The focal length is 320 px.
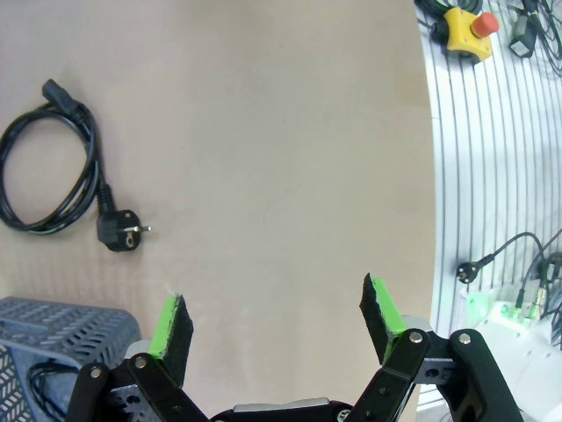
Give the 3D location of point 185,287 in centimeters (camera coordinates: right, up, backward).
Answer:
(-9.3, -6.8, -29.2)

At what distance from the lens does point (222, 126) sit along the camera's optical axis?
286 mm

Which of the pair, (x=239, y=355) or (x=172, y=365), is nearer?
(x=172, y=365)

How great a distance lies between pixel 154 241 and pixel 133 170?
7.1cm

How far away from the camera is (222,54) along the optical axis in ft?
0.922

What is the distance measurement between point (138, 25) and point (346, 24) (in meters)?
0.220

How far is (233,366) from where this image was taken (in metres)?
0.301

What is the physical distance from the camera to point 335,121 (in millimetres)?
296

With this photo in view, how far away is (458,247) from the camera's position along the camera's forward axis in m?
0.475

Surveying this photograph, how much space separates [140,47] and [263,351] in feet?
1.098

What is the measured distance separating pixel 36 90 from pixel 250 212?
0.286 meters

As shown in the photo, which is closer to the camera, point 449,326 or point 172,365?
point 172,365

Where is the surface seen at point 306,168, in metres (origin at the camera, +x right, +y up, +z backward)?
(0.022, 0.044, -0.296)

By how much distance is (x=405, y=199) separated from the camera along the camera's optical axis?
0.307 m

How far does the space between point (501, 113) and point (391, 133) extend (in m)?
0.355

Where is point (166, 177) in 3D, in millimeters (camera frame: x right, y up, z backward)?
(-109, 36, -284)

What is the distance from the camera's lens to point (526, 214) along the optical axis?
1.593ft

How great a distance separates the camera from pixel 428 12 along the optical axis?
1.445 feet

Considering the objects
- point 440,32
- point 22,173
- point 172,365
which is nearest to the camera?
point 172,365

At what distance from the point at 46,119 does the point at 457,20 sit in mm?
598

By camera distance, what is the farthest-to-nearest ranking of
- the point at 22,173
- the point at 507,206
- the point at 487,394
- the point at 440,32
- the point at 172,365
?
1. the point at 507,206
2. the point at 440,32
3. the point at 22,173
4. the point at 172,365
5. the point at 487,394

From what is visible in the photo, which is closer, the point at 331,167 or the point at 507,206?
the point at 331,167

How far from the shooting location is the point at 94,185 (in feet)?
0.856
